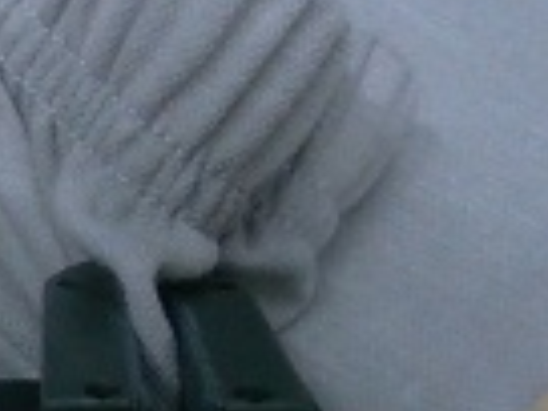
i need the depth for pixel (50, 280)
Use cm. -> Approximately 9.1 centimeters.
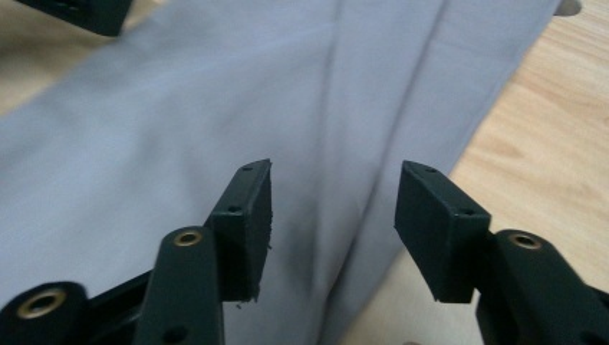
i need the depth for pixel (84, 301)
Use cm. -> Approximately 5.5 centimeters.
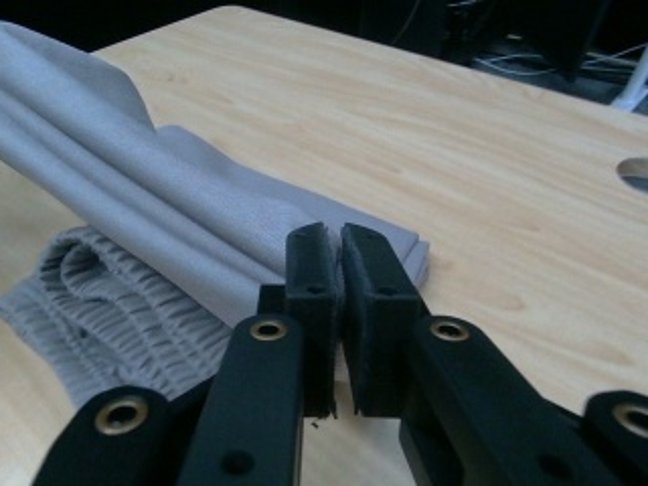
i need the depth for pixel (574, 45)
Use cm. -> Approximately 148.6 centimeters.
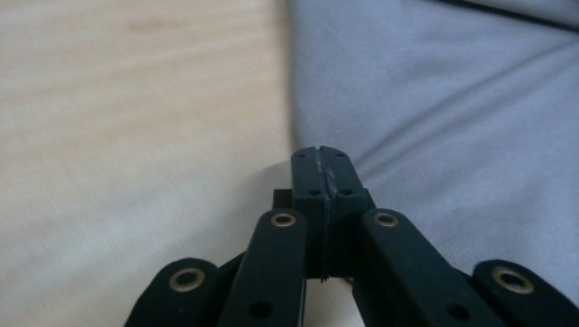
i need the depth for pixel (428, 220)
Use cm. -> Approximately 10.0 centimeters.
